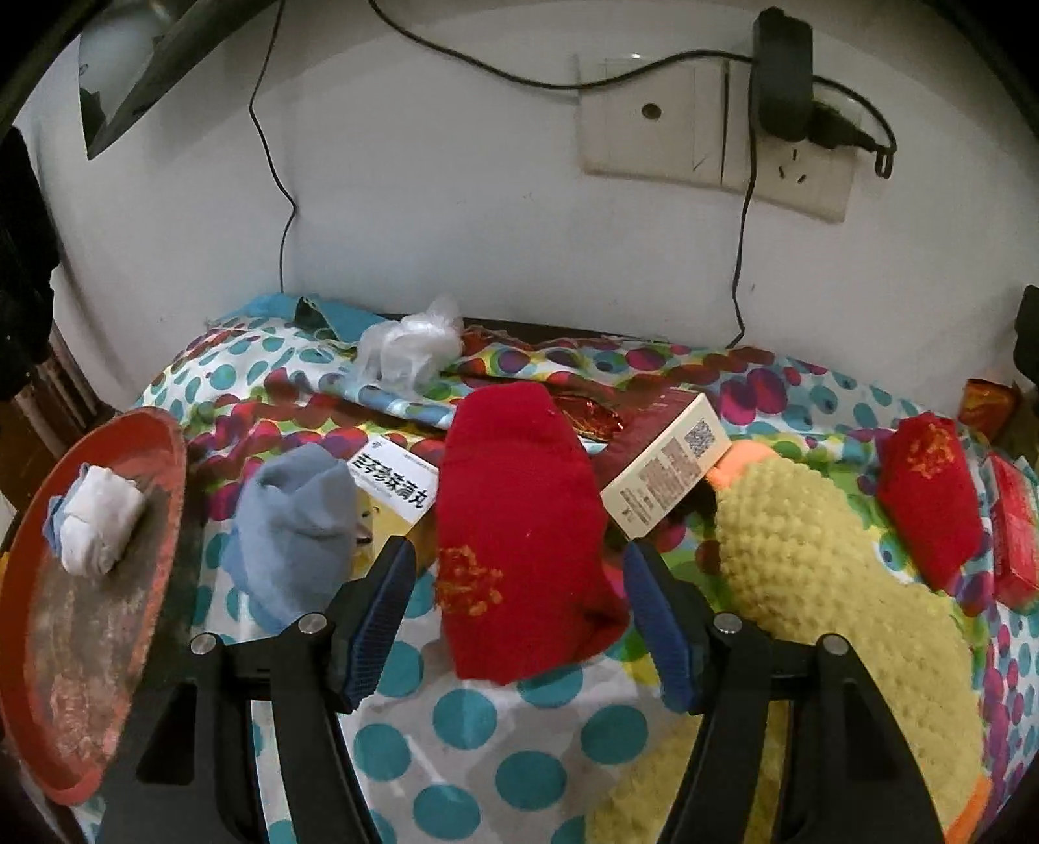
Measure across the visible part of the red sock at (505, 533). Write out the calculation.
Real size: about 5.6 cm
Edge pixels: (438, 547), (606, 512)
Size in pixels = sqrt((606 - 438)^2 + (547 - 512)^2) = 172 px
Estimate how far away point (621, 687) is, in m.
0.126
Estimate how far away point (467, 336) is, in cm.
26.8
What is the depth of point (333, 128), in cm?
21.3
